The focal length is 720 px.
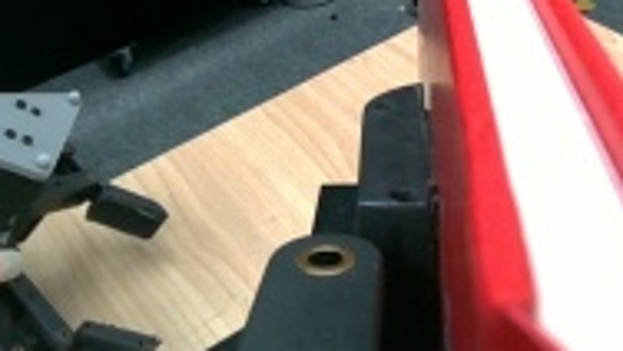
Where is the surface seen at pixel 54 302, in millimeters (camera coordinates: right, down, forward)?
(-142, 70, 436)

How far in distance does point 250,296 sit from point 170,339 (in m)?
0.046

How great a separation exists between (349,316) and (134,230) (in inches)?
15.08

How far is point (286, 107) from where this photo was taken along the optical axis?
52.9cm

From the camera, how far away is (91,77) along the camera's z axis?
1728mm

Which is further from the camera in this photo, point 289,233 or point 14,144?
point 289,233

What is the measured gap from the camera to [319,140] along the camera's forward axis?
0.497 meters

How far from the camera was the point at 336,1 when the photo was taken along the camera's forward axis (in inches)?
70.90

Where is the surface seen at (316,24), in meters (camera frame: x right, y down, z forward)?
(0.016, -0.368, 1.739)

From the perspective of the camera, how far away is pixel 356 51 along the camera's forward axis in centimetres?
163.0

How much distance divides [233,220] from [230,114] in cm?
110.1

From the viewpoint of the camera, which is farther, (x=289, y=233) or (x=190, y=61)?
(x=190, y=61)

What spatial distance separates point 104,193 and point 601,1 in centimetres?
148.4

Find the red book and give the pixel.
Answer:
[531, 183]

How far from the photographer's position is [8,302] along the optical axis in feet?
1.155

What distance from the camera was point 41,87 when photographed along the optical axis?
1.698m

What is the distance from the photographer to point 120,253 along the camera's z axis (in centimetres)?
45.5
